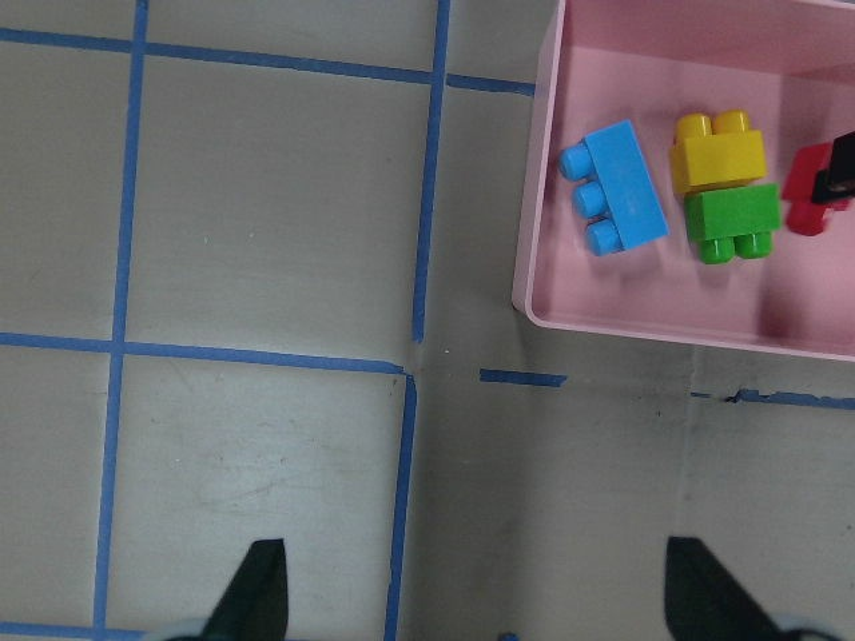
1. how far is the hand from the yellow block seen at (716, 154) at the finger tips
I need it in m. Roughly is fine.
0.43 metres
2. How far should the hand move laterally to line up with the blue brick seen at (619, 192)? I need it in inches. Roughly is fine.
right: 5 inches
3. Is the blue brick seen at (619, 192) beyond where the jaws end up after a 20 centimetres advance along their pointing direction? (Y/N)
Y
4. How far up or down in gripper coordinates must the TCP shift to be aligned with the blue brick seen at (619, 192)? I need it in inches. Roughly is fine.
up: 5 inches
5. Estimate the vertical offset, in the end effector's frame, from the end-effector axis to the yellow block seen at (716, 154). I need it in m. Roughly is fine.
up: 0.15 metres
